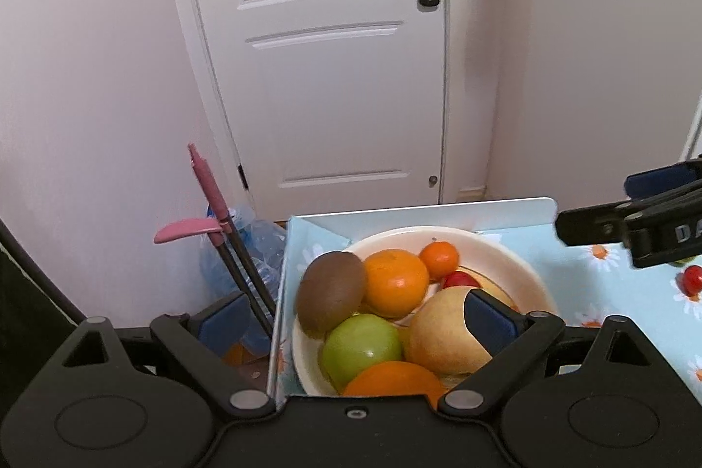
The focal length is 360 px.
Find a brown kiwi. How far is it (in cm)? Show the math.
Location: (333, 284)
Opposite edges: (315, 333), (346, 252)
Size in pixels = sqrt((346 - 315)^2 + (333 - 252)^2) = 87 px
True size ≈ 6.4 cm
Depth = focal length * true size / size in pixels = 360 * 6.4 / 87 = 26.5 cm
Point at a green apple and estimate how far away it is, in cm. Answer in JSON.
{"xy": [362, 342], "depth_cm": 22.1}
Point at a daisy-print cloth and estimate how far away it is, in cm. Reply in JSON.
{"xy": [582, 275], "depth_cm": 30.3}
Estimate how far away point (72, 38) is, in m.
0.481
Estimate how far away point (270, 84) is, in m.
1.124
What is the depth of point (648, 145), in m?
0.463
